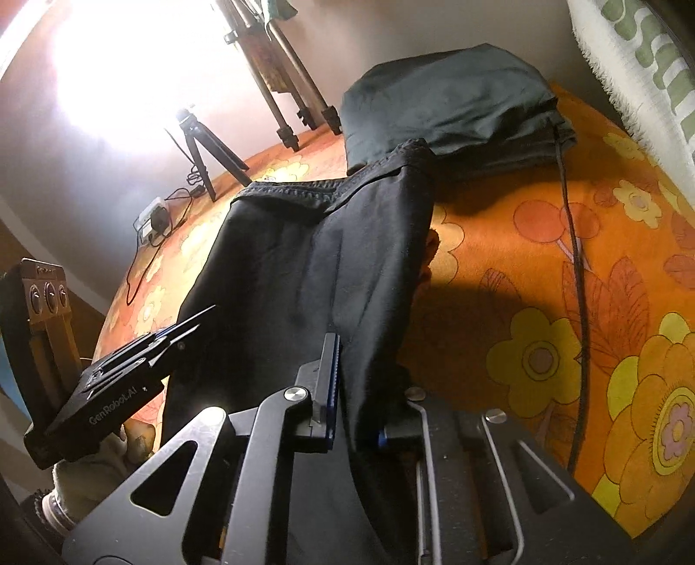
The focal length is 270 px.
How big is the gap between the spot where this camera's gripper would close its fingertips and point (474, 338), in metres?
0.084

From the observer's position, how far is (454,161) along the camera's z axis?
21.5cm

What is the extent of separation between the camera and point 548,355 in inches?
5.03

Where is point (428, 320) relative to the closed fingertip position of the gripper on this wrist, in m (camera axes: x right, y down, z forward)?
(0.052, -0.004, 0.048)

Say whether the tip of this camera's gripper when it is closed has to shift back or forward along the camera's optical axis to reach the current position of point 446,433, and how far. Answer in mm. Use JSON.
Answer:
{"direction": "back", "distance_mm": 69}

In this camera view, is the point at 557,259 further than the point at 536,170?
No

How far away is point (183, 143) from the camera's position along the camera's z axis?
0.496 meters

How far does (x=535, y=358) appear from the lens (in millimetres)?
131

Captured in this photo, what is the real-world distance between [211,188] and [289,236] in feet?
1.306

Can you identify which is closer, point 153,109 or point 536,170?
point 536,170

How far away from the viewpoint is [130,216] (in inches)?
26.45

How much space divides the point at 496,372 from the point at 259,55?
52.7cm

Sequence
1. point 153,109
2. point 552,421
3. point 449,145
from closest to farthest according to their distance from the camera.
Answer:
point 552,421 < point 449,145 < point 153,109

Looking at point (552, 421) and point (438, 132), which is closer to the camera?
point (552, 421)

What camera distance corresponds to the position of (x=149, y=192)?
603 mm

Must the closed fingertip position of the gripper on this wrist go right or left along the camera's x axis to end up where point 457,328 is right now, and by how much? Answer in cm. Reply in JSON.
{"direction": "right", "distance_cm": 6.9}

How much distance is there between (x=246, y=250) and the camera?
17.1 centimetres

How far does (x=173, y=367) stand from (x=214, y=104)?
55.7cm

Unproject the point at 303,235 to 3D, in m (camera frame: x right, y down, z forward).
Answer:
(-0.032, -0.025, 0.172)

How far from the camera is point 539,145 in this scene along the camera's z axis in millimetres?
186

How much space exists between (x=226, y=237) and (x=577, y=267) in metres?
0.258

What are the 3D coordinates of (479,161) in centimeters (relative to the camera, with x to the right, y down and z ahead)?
(12.0, -10.6, 21.3)

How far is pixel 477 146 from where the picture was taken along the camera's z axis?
199 millimetres

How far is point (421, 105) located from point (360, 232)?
0.200 m

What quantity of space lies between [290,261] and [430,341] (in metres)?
0.105

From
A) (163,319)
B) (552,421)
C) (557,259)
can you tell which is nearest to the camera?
(552,421)

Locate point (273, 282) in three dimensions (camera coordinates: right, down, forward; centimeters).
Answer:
(-4.9, 0.5, 16.3)
